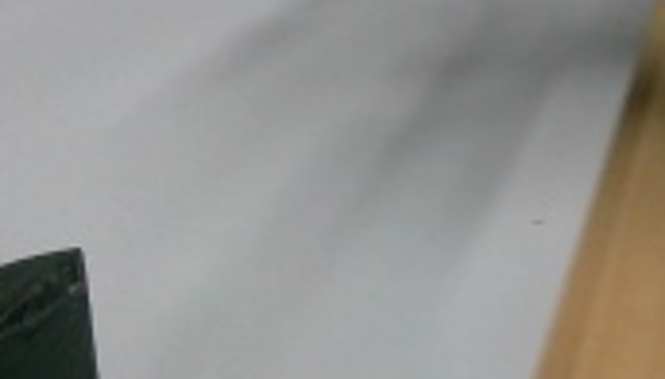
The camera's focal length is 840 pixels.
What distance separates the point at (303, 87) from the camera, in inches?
12.0 inches
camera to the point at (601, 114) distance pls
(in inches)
11.8 inches
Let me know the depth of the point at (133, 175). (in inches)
10.1 inches
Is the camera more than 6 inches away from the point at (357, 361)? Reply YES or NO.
YES
